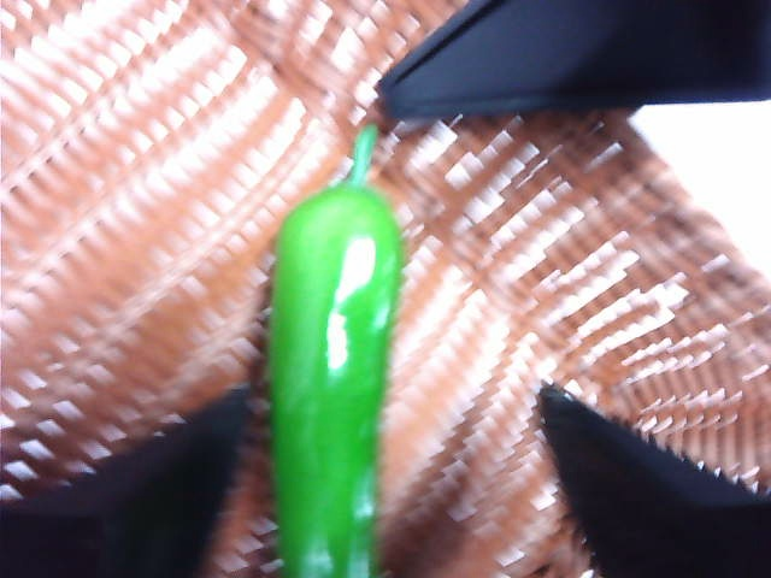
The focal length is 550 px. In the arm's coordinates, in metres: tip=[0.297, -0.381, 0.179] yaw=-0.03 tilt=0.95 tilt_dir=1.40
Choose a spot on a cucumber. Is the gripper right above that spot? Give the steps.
Cucumber: at (331, 385)
Where the gripper would land: (394, 400)
Gap right in the picture ~ -0.016 m
Gap up in the picture ~ -0.001 m
Picture right, in the arm's axes = (cos(yaw), sin(yaw)) = (cos(-0.03), sin(-0.03)) = (1.000, -0.030)
Picture up, in the arm's axes = (-sin(yaw), cos(yaw)) = (0.030, 1.000)
Move = gap right * picture right + gap up * picture up = -0.016 * (1.000, -0.030) + (-0.001) * (0.030, 1.000) = (-0.016, -0.001) m
Goal = tip + move = (0.297, -0.381) + (-0.016, -0.001) = (0.281, -0.382) m
Length of the move = sqrt((-0.016)**2 + (-0.001)**2) = 0.016 m
Lined up (within 0.02 m)? 0.016 < 0.02, so yes
